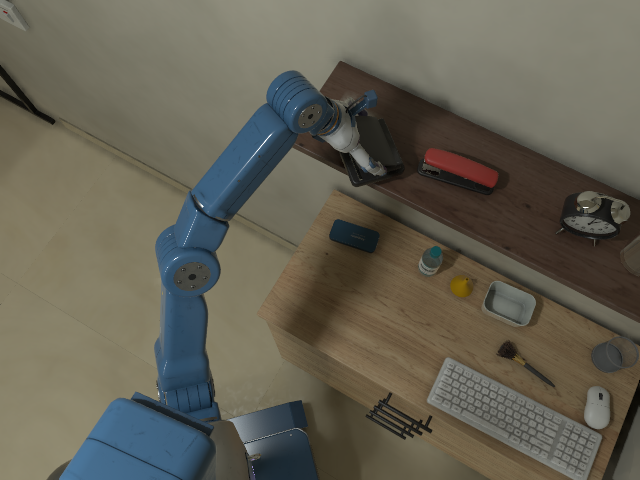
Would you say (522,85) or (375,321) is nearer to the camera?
(522,85)

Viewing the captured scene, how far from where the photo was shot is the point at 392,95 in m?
1.207

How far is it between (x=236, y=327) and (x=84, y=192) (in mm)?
979

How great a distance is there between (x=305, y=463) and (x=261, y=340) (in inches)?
23.20

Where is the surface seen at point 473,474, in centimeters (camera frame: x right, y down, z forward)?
(60.2, 92.0, 231.9)

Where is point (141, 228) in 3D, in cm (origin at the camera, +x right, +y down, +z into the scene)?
(-81.3, -5.2, 269.4)

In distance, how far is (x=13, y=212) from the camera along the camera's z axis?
2728 mm

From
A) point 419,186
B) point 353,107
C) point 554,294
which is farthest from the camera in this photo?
point 554,294

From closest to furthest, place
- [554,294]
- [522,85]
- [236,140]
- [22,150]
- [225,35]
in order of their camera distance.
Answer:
[236,140] → [522,85] → [225,35] → [554,294] → [22,150]

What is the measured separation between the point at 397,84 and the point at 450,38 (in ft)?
0.669

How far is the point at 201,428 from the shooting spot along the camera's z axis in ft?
2.130

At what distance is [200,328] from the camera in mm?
1033

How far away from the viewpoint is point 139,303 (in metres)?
2.572

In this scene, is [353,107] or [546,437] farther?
[546,437]

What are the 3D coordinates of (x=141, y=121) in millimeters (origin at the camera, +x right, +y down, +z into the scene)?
(-678, -450, 2245)

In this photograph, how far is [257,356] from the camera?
8.161ft

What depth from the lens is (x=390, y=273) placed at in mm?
1712

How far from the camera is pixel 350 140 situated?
3.143 feet

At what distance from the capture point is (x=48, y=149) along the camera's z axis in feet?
9.322

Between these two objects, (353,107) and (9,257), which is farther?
(9,257)

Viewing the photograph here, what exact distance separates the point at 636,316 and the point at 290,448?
139.4 centimetres

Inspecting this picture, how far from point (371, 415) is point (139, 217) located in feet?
4.480

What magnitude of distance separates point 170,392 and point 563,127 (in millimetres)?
871
